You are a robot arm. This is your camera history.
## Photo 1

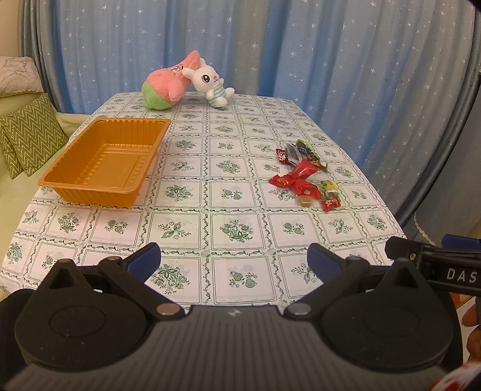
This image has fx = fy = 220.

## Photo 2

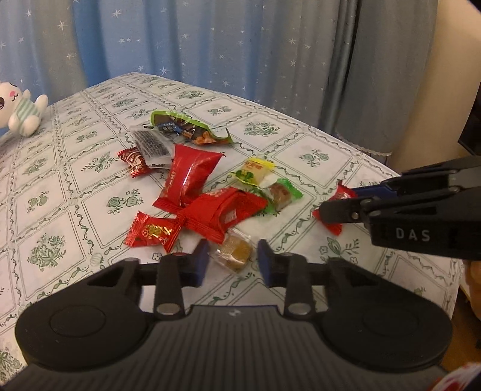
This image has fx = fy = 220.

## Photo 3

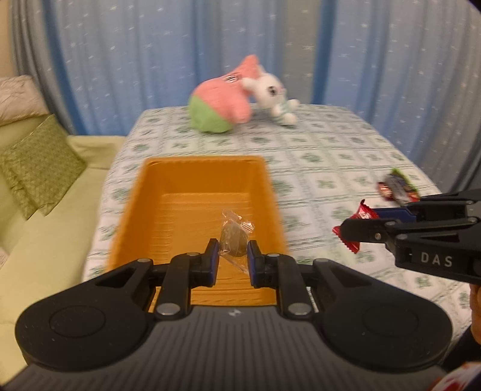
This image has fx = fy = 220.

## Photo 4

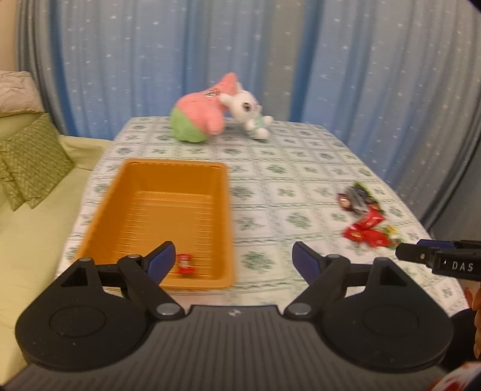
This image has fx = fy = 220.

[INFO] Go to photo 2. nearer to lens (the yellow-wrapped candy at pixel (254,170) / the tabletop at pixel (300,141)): the yellow-wrapped candy
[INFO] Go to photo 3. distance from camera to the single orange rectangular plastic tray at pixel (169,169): 38.3 centimeters
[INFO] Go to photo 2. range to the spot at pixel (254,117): 33.5 centimeters
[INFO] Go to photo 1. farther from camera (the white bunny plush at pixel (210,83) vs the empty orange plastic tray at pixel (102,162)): the white bunny plush
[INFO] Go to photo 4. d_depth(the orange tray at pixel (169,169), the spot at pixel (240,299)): 14.2 centimeters
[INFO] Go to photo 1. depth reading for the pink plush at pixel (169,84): 62.7 centimeters
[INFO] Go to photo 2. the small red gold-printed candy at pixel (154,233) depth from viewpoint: 16.2 centimeters
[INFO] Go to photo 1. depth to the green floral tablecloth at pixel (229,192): 43.3 centimeters
